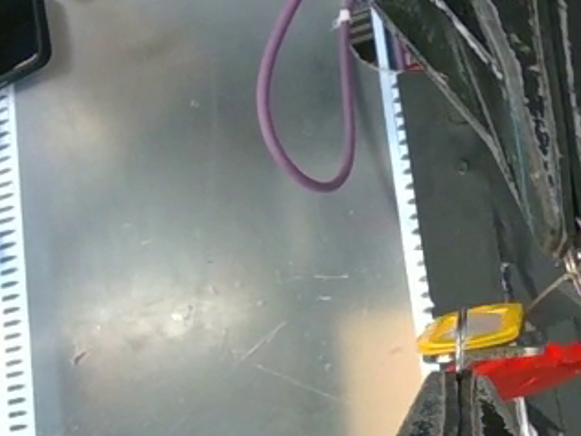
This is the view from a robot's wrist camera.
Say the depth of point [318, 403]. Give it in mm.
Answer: 558 millimetres
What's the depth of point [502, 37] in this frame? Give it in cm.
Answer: 14.2 centimetres
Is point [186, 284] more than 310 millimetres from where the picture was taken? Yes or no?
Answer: yes
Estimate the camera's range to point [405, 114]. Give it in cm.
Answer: 56.2 centimetres
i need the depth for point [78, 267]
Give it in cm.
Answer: 69.2 centimetres
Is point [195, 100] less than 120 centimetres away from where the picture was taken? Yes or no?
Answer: yes
